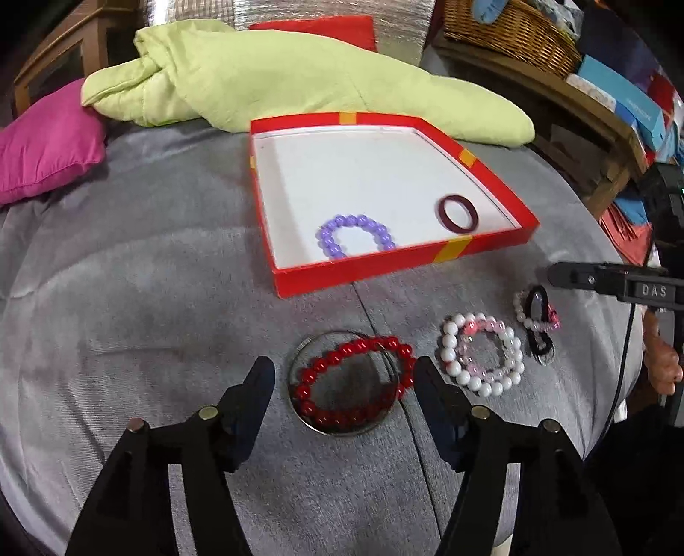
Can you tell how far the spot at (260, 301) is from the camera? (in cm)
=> 16.9
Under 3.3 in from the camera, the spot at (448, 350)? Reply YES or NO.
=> NO
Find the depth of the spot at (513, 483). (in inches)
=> 4.4
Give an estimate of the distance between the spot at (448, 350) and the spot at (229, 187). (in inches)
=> 9.7
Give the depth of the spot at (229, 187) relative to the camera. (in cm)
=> 23.6
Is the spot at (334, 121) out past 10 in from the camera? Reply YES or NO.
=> YES
